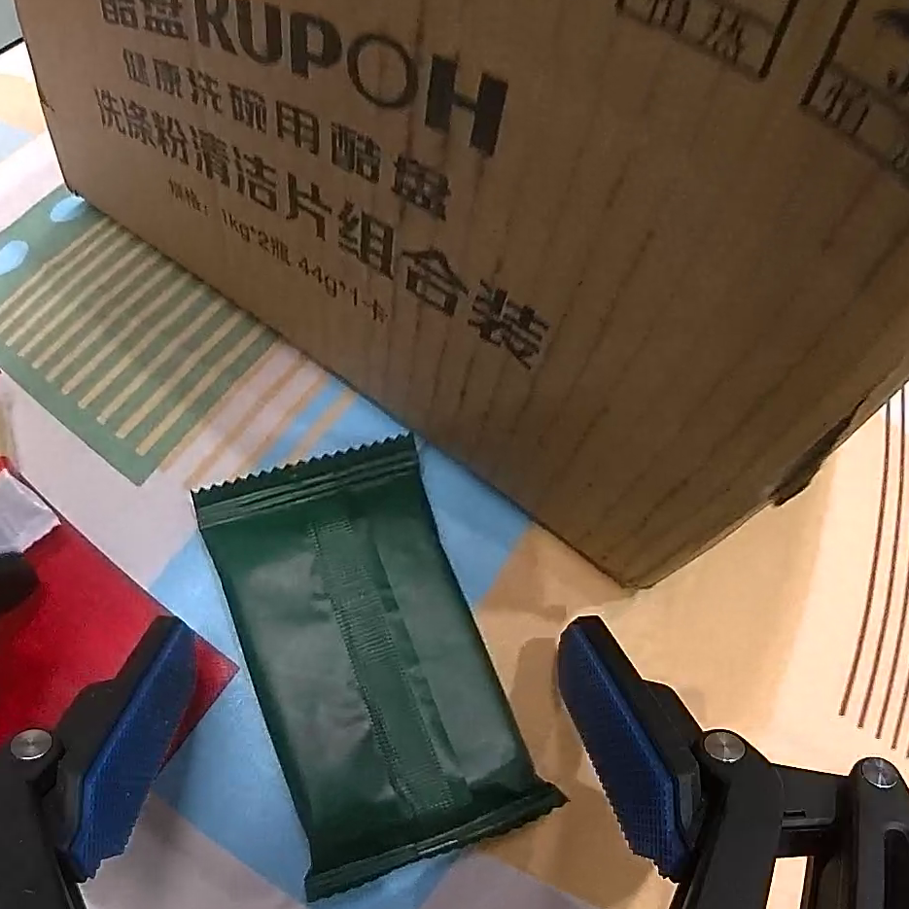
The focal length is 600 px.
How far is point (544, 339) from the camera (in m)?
0.092
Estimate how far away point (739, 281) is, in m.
0.060
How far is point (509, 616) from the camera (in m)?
0.130
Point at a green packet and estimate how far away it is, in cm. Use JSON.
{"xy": [387, 713], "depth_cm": 10.9}
